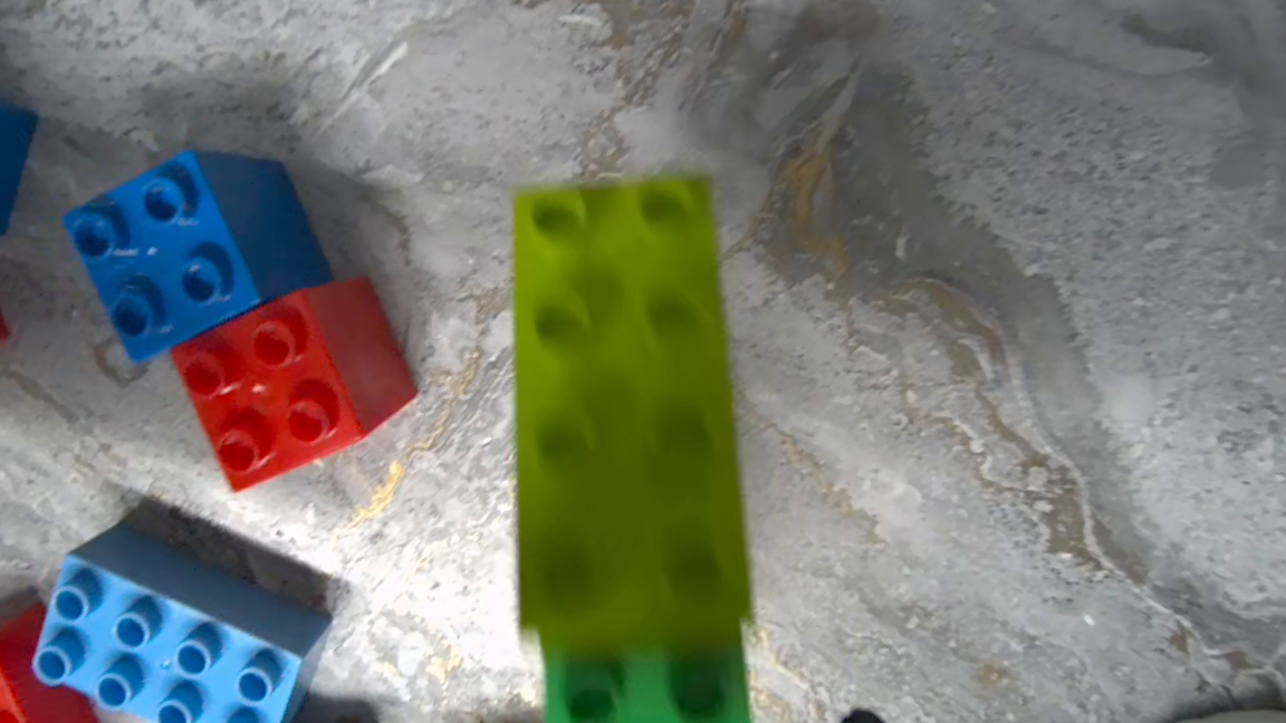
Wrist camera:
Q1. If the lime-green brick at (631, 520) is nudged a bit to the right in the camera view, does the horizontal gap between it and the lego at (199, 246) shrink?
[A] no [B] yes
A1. [A]

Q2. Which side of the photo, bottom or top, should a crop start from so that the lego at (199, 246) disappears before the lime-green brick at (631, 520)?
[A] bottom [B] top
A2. [B]

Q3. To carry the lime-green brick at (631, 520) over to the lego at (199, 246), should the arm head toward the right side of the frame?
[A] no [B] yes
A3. [A]

